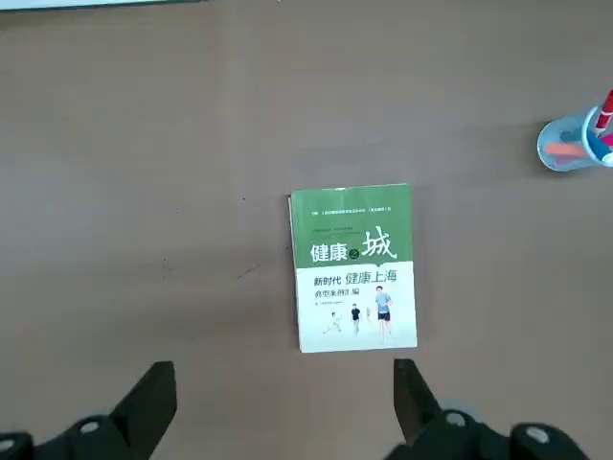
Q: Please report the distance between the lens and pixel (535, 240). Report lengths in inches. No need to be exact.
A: About 23 in.
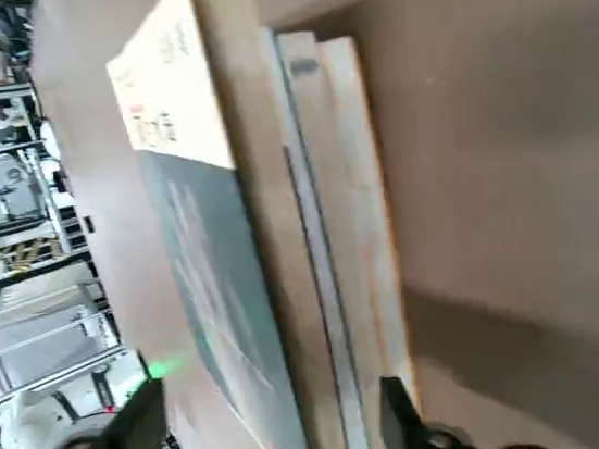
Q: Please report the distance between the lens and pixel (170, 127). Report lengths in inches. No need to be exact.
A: About 7 in.
